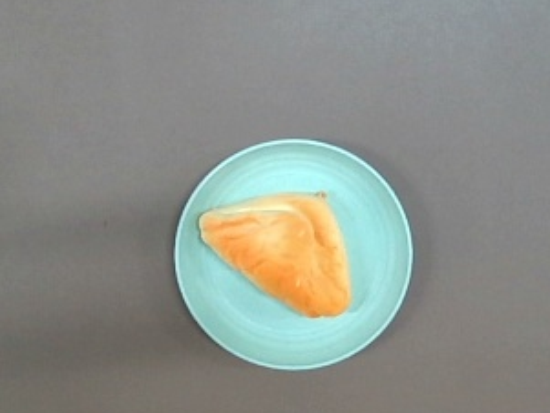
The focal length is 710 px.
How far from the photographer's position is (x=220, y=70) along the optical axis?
0.59 m

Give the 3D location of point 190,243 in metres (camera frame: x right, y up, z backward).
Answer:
(-0.072, -0.032, -0.603)

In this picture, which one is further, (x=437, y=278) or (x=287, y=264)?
(x=437, y=278)

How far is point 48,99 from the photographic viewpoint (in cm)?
60.1

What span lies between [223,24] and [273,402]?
336 mm

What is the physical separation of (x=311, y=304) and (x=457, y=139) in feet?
0.61

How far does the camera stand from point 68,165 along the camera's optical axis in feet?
2.00

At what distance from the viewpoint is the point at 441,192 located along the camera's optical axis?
604 mm

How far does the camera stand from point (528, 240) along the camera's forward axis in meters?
0.61

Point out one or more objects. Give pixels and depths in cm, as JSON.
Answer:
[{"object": "plated pastry", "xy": [280, 254], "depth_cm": 57.1}]

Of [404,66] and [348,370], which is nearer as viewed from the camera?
[404,66]

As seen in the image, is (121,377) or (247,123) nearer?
(247,123)

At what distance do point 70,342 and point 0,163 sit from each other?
170mm

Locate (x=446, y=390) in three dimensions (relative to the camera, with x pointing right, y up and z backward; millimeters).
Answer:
(156, -168, -632)

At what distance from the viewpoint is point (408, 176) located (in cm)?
60.2

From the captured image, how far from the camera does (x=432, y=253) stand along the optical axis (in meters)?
0.61

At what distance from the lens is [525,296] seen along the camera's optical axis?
0.62m

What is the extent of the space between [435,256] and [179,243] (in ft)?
0.73
